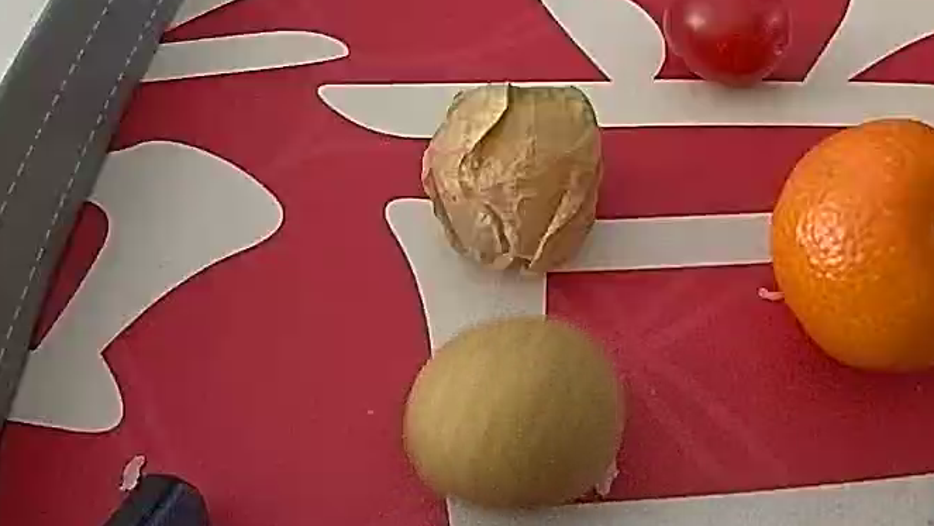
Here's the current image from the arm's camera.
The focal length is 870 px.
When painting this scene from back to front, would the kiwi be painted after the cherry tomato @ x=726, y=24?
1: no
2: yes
2
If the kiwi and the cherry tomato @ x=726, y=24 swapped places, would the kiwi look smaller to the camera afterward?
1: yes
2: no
1
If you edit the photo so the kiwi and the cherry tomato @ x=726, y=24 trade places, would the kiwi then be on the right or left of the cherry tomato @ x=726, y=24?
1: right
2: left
1
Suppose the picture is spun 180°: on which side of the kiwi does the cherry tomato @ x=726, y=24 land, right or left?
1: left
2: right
1
